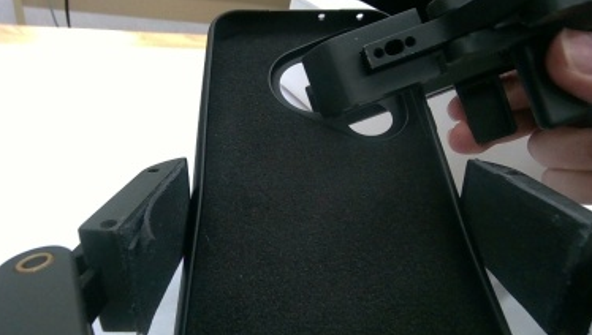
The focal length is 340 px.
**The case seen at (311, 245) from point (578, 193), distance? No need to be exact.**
My estimate is 0.13 m.

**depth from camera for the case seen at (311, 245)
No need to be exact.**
Estimated at 0.09 m.

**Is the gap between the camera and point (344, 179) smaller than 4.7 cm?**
No

